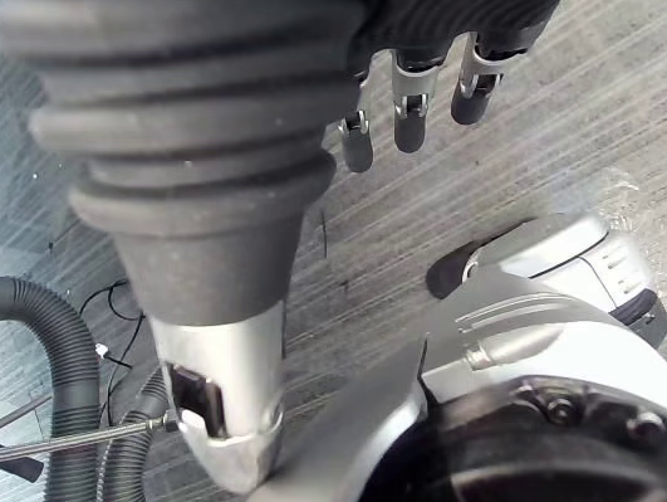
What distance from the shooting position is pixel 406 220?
0.61m

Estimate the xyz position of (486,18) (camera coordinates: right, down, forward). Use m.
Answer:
(0.037, -0.056, 0.092)

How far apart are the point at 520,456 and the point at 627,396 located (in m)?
0.04

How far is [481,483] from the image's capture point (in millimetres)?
113

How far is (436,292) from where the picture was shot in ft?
1.94

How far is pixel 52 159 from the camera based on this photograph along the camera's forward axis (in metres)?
0.90

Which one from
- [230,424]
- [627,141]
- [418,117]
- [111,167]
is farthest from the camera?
[627,141]

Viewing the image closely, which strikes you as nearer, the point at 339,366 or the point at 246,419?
the point at 246,419

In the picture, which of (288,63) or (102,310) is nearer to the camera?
(288,63)

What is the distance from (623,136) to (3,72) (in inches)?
54.57

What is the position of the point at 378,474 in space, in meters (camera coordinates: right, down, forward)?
(0.010, 0.048, 0.083)

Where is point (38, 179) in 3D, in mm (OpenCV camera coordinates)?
(-733, -178, 907)

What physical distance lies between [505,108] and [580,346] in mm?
520

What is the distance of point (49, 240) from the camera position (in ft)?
2.92

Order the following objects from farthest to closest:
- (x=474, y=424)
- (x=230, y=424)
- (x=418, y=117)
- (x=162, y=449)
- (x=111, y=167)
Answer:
(x=162, y=449), (x=418, y=117), (x=474, y=424), (x=230, y=424), (x=111, y=167)

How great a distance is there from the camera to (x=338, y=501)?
7.0 centimetres

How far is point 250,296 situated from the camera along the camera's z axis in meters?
0.06

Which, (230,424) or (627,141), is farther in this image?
(627,141)

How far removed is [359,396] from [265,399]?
0.04 meters

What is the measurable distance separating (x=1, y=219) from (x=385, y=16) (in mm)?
1247

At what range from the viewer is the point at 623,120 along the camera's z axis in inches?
20.55

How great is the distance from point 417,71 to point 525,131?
48.1 centimetres

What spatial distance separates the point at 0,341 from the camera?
855mm
